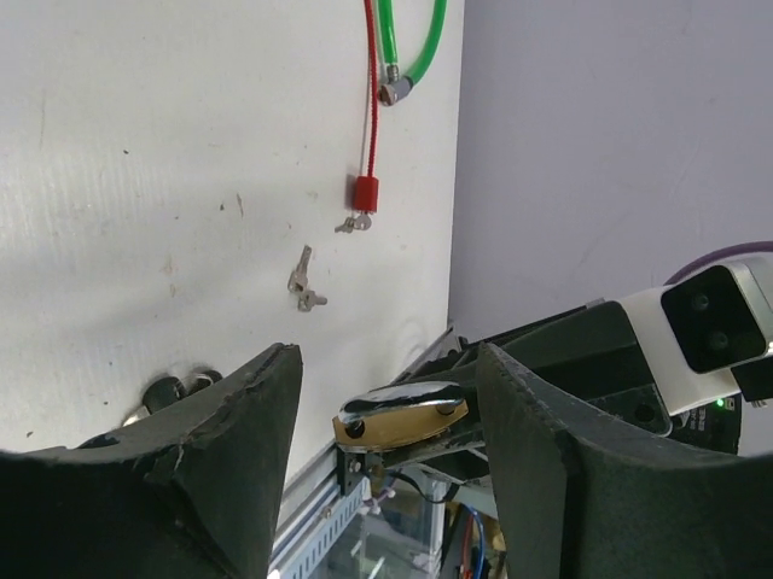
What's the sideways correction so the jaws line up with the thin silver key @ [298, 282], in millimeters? left: 71 mm
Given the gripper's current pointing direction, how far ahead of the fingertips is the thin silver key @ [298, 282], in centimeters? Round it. 16 cm
